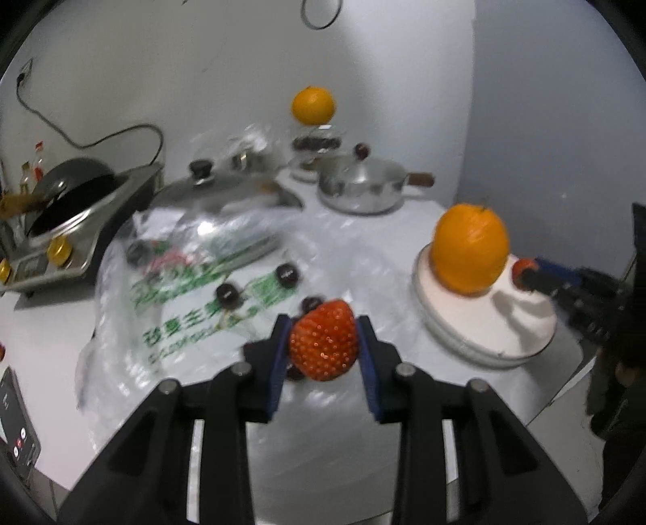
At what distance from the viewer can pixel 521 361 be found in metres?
0.149

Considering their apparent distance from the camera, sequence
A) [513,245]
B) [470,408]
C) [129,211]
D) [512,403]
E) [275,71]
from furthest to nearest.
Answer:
[275,71], [513,245], [129,211], [512,403], [470,408]

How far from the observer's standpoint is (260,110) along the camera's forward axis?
52.9cm

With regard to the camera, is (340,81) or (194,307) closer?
(194,307)

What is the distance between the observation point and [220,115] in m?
0.509

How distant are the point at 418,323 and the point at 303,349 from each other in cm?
15.1

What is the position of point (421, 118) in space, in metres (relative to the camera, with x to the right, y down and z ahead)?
(0.308, -0.443, 0.631)

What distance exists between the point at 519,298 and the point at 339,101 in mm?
609

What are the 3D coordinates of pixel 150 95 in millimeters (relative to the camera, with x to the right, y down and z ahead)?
(-437, -423, 411)

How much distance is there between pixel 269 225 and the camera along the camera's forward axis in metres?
0.253

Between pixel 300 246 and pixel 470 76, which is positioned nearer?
pixel 300 246

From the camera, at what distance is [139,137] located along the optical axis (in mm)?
464

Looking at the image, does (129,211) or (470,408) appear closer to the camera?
(470,408)

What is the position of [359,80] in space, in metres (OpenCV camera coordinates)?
(0.101, -0.488, 0.532)

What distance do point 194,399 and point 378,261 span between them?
18.3 cm

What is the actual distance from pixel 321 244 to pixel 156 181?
475 millimetres

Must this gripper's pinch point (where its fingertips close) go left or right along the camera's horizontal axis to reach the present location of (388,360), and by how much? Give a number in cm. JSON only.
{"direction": "right", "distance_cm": 2.5}

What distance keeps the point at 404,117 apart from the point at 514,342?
2.210 feet

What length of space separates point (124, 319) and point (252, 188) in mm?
269

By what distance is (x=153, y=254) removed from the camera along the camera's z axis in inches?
9.33

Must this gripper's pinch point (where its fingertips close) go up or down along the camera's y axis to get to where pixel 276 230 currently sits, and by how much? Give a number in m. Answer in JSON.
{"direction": "up", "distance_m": 0.067}

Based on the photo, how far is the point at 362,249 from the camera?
22.8 centimetres

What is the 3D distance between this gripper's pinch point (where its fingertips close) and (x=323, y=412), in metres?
0.081

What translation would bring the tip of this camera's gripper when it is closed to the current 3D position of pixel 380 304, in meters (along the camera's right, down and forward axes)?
(0.049, 0.001, 0.070)

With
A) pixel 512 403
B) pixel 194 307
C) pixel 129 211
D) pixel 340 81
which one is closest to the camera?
pixel 512 403

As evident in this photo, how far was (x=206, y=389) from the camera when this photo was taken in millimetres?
68

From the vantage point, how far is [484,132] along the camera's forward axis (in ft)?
1.393
